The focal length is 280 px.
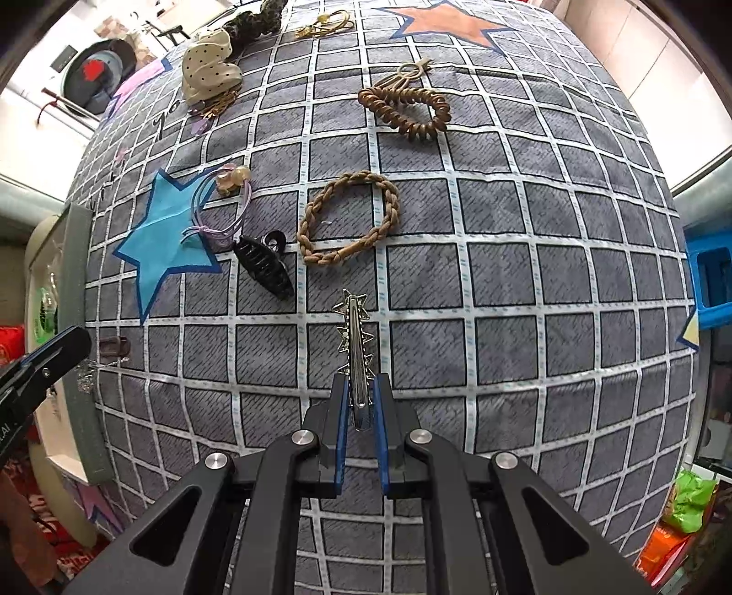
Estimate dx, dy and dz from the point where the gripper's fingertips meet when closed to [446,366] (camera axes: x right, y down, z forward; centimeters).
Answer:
(4.3, -0.9, 0.5)

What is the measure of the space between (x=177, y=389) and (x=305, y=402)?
0.10 m

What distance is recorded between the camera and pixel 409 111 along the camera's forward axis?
6.00 inches

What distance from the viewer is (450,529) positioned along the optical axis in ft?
0.14

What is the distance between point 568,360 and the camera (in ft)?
0.41

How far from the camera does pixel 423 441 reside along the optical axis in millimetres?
72

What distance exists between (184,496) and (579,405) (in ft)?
0.61

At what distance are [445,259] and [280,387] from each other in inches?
4.40

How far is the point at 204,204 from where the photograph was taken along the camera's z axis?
166mm

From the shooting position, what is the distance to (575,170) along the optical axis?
13.1 centimetres

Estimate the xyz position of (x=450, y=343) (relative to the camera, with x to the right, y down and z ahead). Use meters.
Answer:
(0.046, 0.016, 0.136)

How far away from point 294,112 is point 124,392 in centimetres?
25.8

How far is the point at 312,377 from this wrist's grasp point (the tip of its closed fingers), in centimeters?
2.9

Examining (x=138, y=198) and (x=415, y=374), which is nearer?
(x=415, y=374)

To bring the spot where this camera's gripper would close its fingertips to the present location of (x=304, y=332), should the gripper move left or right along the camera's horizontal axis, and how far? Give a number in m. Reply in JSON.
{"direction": "left", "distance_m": 0.029}

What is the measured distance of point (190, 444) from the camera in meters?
0.15

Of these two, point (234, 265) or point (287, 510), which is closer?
point (287, 510)

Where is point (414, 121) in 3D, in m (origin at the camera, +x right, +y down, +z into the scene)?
(0.037, -0.125, 0.151)

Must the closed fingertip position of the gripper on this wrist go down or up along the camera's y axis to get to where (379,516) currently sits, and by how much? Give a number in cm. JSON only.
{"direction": "down", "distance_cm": 8.1}

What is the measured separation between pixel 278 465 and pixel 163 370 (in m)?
0.15

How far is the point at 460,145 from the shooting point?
14.4cm

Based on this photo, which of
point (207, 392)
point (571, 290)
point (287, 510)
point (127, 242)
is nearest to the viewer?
point (287, 510)

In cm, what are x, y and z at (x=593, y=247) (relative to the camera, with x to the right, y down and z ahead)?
(14.6, -4.0, 12.6)

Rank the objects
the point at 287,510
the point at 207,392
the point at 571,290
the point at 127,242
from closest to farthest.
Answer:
the point at 287,510, the point at 571,290, the point at 207,392, the point at 127,242

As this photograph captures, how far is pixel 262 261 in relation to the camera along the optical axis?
13.3 centimetres

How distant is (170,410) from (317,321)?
127 millimetres
